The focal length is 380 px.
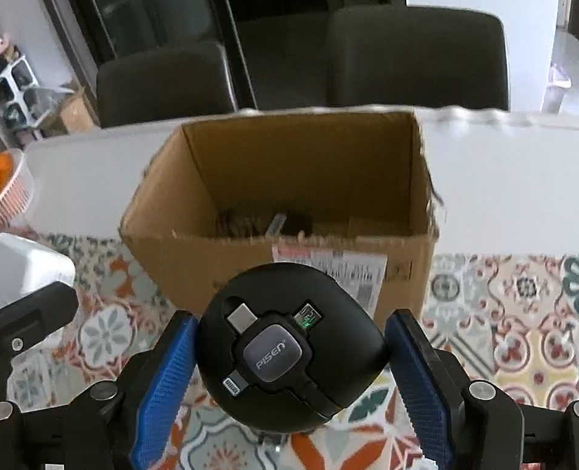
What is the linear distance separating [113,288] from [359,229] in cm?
31.2

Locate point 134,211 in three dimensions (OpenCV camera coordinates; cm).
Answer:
(-12.9, -1.9, 29.4)

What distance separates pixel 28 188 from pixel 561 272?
88.1 centimetres

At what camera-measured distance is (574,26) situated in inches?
90.80

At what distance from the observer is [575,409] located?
0.059 meters

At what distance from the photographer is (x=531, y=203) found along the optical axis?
1.318ft

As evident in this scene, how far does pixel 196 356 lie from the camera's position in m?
0.111

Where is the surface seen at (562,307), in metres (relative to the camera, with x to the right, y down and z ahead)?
(0.281, 0.078, 0.309)

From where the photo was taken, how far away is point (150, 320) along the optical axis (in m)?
0.400

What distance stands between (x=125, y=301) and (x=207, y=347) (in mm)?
362

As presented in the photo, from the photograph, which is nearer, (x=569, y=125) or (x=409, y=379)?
(x=409, y=379)

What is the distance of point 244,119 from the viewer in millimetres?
344

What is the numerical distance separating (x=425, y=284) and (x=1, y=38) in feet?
7.546

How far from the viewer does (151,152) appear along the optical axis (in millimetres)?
632

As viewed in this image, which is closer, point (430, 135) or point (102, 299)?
point (102, 299)

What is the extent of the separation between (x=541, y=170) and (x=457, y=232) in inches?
7.21

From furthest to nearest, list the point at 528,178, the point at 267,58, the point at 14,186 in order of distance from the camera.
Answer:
the point at 267,58, the point at 14,186, the point at 528,178

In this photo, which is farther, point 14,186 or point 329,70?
point 329,70

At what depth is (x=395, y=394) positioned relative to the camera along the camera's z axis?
30.2 centimetres

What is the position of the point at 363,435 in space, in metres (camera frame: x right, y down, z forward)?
(0.062, 0.171, 0.283)

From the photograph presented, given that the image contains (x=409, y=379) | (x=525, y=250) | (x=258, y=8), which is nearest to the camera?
(x=409, y=379)

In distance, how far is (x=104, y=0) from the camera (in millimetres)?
1368

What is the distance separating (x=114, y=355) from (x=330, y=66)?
0.676 meters
